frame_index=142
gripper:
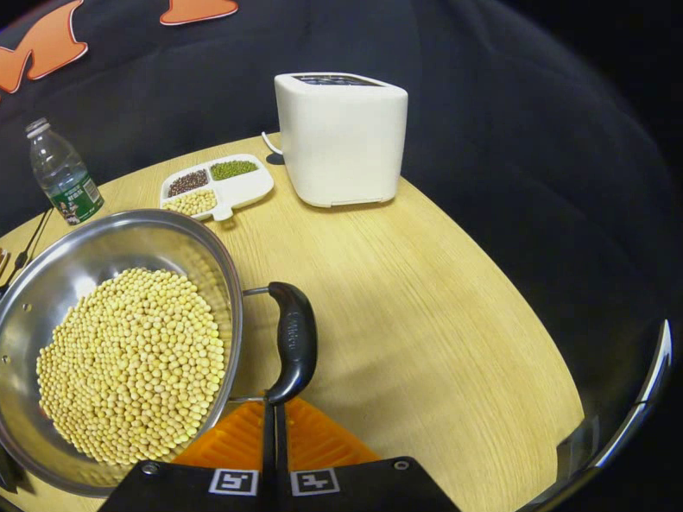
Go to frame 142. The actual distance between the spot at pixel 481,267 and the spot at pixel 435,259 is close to 5cm.
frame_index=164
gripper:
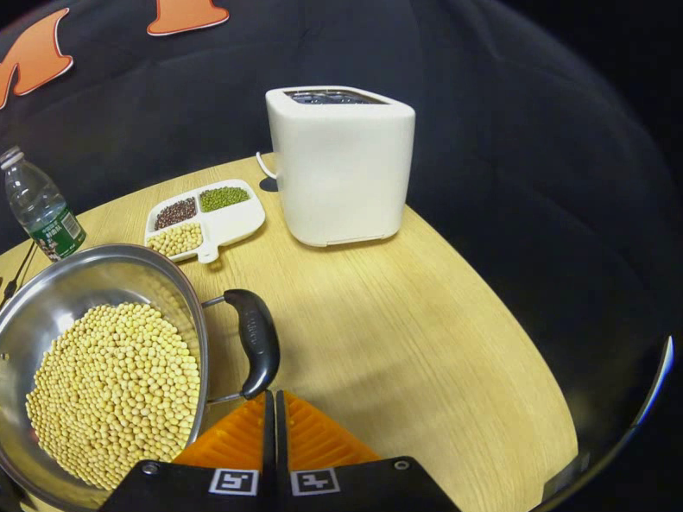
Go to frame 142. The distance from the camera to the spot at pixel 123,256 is 22cm.
